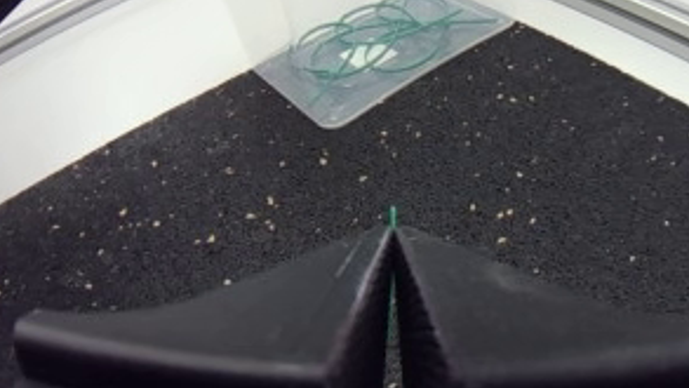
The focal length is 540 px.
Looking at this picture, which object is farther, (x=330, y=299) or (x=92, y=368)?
(x=330, y=299)

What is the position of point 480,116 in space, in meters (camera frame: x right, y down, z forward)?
(0.105, -0.059, 0.401)

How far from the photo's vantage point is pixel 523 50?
449mm

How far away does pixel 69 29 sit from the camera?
676 millimetres

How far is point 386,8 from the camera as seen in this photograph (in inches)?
14.79

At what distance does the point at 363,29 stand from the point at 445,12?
0.085 meters

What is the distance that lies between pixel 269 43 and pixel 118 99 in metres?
0.218

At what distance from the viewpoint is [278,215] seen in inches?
14.37

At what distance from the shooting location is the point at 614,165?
341mm

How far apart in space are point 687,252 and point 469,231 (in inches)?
5.56

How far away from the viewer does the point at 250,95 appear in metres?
0.466

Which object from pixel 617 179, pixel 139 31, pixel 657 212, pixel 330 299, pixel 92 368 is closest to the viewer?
pixel 92 368

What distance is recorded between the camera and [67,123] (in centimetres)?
50.7

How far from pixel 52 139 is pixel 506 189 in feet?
1.423

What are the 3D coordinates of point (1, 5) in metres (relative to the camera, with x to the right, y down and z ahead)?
(-0.228, -0.109, 0.282)

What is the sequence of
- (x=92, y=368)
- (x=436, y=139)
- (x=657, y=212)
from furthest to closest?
(x=436, y=139)
(x=657, y=212)
(x=92, y=368)

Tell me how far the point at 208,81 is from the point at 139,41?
0.164m

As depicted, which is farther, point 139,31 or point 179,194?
point 139,31

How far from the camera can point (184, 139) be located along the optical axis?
0.437 meters

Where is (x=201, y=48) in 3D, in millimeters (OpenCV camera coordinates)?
(-163, -158, 569)

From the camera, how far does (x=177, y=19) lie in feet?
2.060

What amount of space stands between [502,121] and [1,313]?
0.410m

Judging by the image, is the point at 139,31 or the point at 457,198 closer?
the point at 457,198
